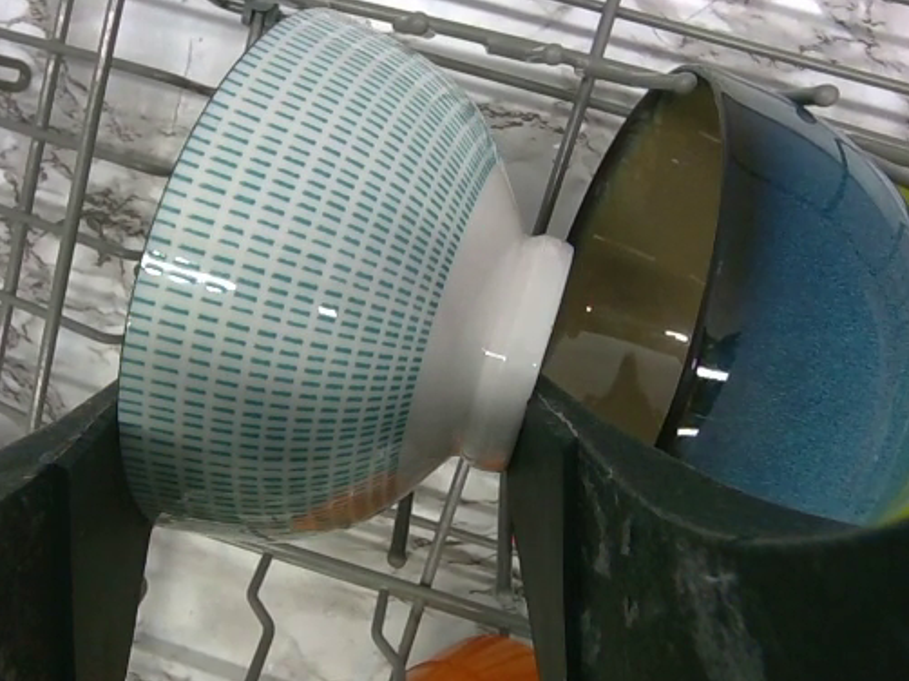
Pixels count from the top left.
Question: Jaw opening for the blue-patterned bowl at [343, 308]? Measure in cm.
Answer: To grasp the blue-patterned bowl at [343, 308], the gripper must open about 6.5 centimeters.

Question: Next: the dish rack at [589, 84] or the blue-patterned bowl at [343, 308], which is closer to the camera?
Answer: Of the dish rack at [589, 84] and the blue-patterned bowl at [343, 308], nearest the camera position is the blue-patterned bowl.

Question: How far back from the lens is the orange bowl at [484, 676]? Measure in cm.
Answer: The orange bowl at [484, 676] has a depth from the camera of 21.7 centimeters.

